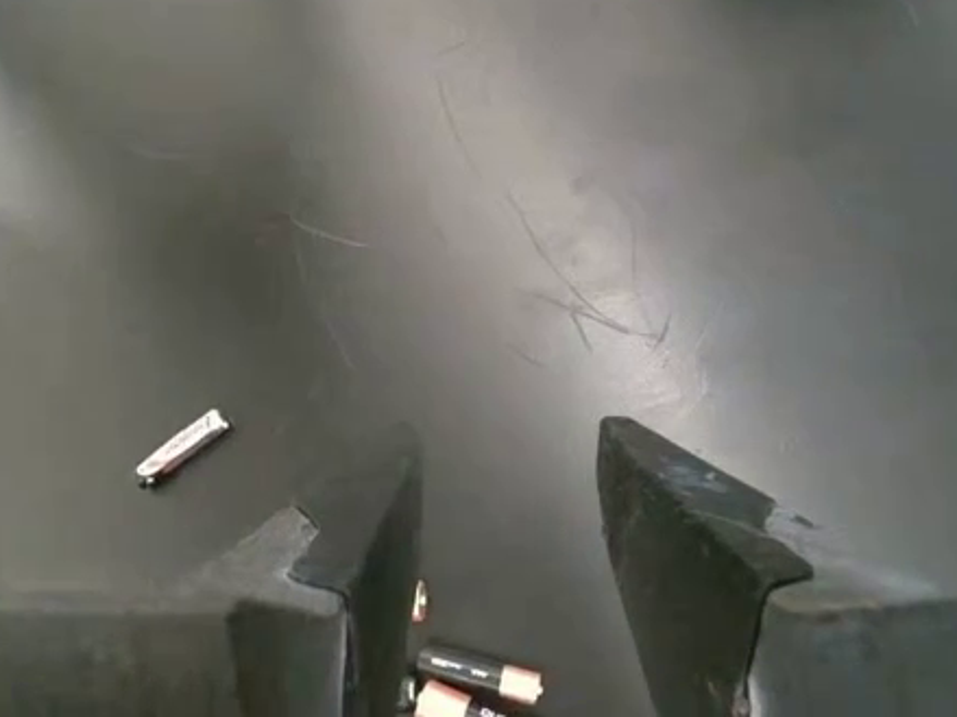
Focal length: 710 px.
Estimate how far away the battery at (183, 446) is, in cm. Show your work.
Real size ≈ 4.3 cm
Opposite edges: (138, 481), (221, 417)
Size in the image = √((221 - 138)² + (481 - 417)²) = 105 px
Distance = focal length · real size / size in the image = 710 · 4.3 / 105 = 29.1 cm
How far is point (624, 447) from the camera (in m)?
0.09
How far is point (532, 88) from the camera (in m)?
0.32
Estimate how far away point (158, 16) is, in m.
0.38
